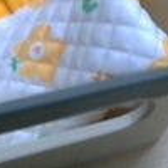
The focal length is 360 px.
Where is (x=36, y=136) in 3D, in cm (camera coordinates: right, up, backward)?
(-2.1, -2.3, -16.7)

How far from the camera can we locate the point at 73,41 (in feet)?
0.580

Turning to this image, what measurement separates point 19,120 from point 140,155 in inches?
4.24

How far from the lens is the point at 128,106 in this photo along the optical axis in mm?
166

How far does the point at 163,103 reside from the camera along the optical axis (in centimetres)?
16.3

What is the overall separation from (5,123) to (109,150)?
0.087 metres

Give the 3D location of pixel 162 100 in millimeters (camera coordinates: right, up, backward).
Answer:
(33, -6, -157)

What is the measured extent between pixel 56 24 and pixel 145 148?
89 millimetres

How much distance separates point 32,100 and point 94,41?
54 mm

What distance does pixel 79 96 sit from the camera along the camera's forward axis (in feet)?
0.414

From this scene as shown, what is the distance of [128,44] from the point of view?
0.158m

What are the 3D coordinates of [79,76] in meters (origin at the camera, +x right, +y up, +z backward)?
(-0.002, 0.004, -0.169)

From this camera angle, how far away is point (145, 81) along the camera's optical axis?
0.133 metres

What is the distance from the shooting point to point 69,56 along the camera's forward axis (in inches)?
6.93

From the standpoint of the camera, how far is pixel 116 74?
0.159 meters

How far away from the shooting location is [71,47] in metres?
0.176
